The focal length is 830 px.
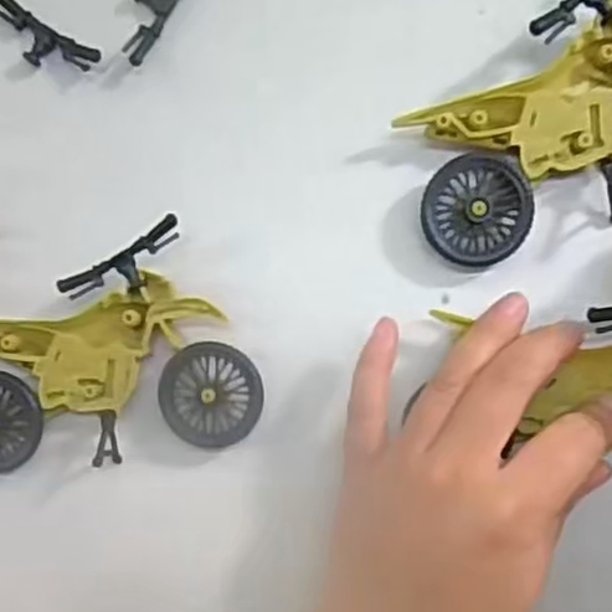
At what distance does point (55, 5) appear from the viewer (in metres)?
0.325

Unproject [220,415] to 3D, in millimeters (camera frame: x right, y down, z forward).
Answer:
(-31, 40, 298)

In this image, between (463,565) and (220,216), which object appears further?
(220,216)

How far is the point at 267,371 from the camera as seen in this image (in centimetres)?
30.7

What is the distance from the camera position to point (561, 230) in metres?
0.310

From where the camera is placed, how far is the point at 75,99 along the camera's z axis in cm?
32.3

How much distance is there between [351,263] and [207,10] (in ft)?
0.352

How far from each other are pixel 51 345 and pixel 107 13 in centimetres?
12.5

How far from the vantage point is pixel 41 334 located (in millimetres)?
306

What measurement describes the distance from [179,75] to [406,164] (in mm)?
91

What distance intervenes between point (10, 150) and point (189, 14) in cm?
8.4

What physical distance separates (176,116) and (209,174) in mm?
25

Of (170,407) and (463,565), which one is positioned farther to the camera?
(170,407)

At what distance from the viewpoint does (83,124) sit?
321 millimetres

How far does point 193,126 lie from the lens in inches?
12.52

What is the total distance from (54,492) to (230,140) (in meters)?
0.148

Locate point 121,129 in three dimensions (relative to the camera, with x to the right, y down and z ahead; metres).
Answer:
(-0.070, -0.065, 0.320)

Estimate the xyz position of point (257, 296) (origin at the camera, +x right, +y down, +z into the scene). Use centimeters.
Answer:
(-1.8, -0.3, 31.0)

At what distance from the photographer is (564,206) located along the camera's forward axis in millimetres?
311

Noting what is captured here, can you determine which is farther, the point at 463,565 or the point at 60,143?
the point at 60,143

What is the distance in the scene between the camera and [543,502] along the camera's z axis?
0.245m
